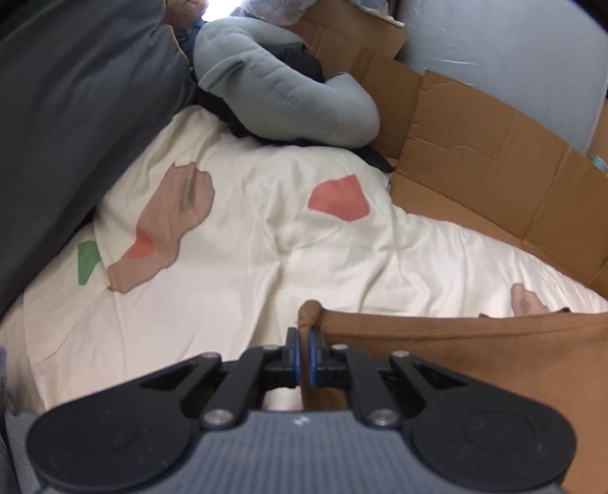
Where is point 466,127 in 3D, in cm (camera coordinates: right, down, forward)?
(30.4, -25.3, 39.0)

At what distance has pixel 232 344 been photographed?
0.608 feet

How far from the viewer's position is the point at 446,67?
35.7 cm

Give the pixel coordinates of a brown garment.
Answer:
[475, 364]

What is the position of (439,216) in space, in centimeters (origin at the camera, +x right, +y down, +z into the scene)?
(24.3, -8.5, 42.9)

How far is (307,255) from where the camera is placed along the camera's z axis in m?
0.252

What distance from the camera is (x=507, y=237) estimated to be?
1.399ft

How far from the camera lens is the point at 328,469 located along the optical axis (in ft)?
0.137

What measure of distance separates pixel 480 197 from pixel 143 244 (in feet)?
1.837

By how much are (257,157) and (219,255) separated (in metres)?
0.118

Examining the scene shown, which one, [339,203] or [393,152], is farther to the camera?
[393,152]

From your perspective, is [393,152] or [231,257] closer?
[231,257]

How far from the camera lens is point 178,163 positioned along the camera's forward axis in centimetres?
27.1

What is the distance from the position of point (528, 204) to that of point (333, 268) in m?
0.451

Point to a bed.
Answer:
(236, 304)

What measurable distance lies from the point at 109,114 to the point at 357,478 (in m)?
0.330

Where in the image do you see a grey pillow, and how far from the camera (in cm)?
(274,84), 25.1 cm

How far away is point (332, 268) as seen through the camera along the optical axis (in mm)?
250

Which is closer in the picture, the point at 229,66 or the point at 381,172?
the point at 229,66

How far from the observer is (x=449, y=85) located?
35.9 centimetres
